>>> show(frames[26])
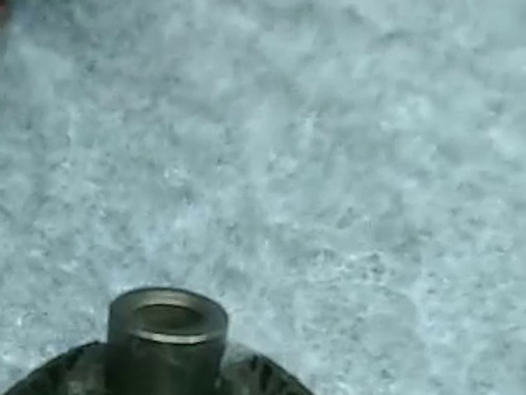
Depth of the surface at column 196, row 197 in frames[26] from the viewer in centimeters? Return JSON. {"estimate_cm": 14.0}
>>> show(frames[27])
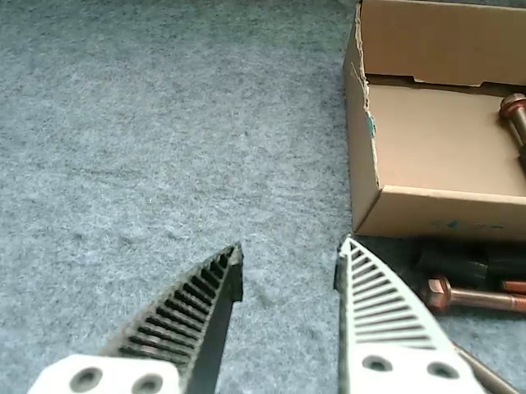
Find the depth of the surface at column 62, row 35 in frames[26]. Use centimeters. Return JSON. {"estimate_cm": 13.4}
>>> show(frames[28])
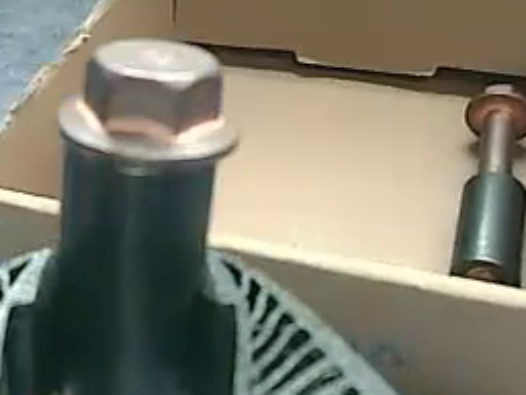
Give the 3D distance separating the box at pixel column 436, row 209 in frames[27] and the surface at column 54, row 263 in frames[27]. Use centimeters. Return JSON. {"estimate_cm": 20.3}
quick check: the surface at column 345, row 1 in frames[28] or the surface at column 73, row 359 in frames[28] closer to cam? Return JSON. {"estimate": "surface at column 73, row 359 in frames[28]"}
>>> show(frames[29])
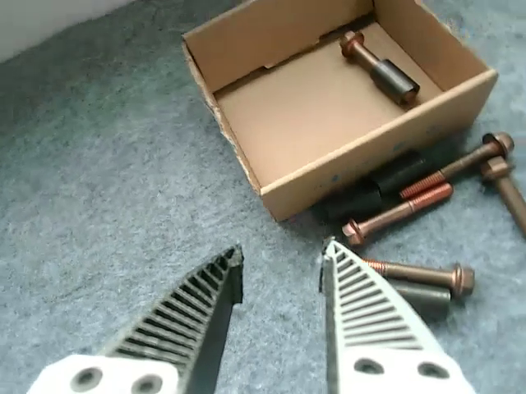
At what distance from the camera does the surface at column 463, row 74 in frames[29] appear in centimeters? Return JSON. {"estimate_cm": 23.4}
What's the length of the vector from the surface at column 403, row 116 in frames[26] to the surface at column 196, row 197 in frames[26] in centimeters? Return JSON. {"estimate_cm": 4.2}
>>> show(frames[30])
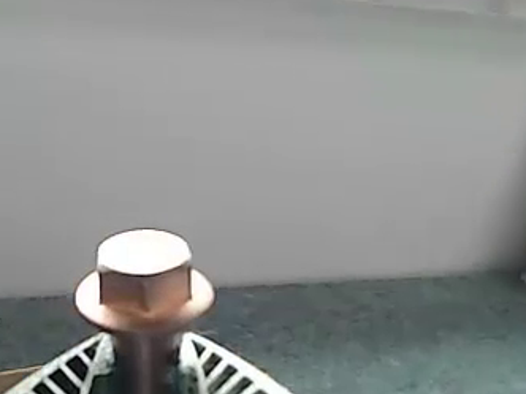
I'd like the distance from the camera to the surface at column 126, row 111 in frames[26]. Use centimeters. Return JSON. {"estimate_cm": 13.6}
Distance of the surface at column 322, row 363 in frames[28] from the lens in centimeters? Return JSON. {"estimate_cm": 10.2}
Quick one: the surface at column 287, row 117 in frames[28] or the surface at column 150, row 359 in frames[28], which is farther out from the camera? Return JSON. {"estimate": "surface at column 287, row 117 in frames[28]"}
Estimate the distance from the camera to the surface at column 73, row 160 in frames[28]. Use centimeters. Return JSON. {"estimate_cm": 10.1}
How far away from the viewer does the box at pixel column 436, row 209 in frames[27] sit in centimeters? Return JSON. {"estimate_cm": 18.2}
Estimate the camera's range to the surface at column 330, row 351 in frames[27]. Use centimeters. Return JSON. {"estimate_cm": 18.6}
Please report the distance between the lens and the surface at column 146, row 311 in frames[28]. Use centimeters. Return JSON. {"estimate_cm": 10.6}
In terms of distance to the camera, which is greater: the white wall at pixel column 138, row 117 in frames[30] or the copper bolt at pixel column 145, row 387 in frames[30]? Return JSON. {"estimate": "white wall"}
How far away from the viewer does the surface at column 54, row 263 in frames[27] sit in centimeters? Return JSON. {"estimate_cm": 20.5}
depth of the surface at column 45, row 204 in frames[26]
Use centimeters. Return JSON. {"estimate_cm": 13.7}
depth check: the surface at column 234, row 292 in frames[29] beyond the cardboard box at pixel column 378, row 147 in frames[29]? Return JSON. {"estimate": false}
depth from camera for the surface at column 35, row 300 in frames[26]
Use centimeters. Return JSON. {"estimate_cm": 13.9}
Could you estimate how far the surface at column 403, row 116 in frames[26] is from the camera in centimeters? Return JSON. {"estimate_cm": 14.3}
